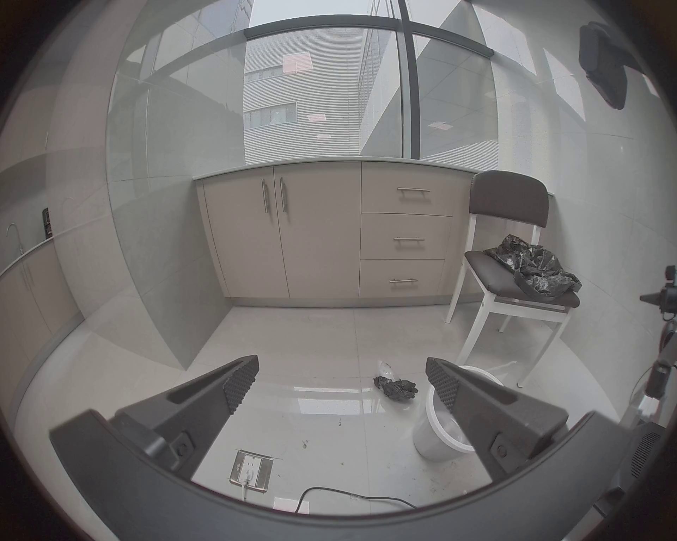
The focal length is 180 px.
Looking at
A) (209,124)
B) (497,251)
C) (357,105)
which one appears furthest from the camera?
(357,105)

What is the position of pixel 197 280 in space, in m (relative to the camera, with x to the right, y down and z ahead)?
(-0.693, 0.048, 0.762)

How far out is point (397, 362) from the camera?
0.71 m

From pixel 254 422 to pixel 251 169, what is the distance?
978 millimetres

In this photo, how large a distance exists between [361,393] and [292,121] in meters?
1.56

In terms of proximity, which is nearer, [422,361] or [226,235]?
[422,361]

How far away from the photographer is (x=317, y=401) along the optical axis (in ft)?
1.87

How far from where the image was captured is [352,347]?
2.642 feet

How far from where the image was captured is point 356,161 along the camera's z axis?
26.62 inches

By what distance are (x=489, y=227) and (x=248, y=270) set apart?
1299 millimetres

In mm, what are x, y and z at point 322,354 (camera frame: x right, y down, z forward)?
(-71, 371, 769)

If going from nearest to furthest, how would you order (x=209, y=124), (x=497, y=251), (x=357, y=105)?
(x=497, y=251)
(x=209, y=124)
(x=357, y=105)

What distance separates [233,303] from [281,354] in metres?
0.56

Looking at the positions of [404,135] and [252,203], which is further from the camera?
[404,135]

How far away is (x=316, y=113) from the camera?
970mm

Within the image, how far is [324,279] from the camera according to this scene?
0.93 meters

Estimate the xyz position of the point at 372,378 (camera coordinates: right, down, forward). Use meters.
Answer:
(0.133, 0.424, 0.650)

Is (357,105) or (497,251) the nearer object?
(497,251)

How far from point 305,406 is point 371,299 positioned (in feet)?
2.17

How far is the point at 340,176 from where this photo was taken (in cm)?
70.4

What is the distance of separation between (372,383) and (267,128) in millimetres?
1592

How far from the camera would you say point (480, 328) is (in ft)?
1.59

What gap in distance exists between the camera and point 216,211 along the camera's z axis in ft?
2.47
